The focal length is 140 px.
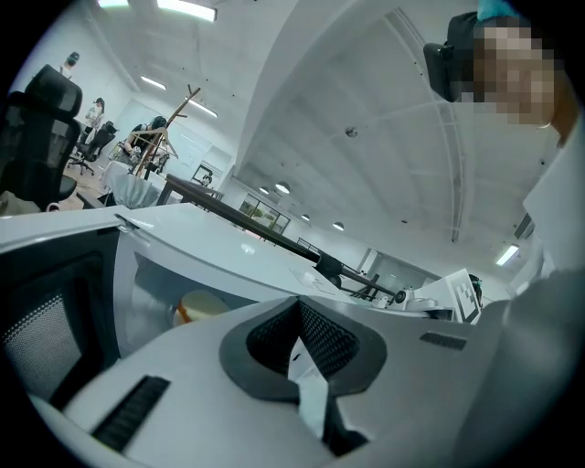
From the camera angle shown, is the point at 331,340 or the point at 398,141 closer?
the point at 331,340

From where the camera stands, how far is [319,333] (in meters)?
0.08

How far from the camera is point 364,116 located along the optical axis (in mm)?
1821

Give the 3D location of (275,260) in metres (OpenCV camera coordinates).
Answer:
(-0.041, 0.067, 0.304)

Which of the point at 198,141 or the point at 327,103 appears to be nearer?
the point at 327,103

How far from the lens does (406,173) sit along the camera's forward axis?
2.37 metres

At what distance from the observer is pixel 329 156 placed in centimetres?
314.6

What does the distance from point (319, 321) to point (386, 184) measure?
152.02 inches

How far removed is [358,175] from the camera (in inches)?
126.83

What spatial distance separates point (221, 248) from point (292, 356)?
9.84 inches

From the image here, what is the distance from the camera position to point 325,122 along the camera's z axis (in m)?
2.32

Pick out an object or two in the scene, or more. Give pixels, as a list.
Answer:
- food (203, 307)

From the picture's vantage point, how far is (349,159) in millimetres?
2917

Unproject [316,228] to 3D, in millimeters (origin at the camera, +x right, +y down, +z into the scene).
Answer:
(1048, -105, 6278)

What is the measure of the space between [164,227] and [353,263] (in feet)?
21.30

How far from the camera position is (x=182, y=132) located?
3039mm

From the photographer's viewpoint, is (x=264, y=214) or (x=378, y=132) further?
(x=264, y=214)

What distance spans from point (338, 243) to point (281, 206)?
10.102 ft
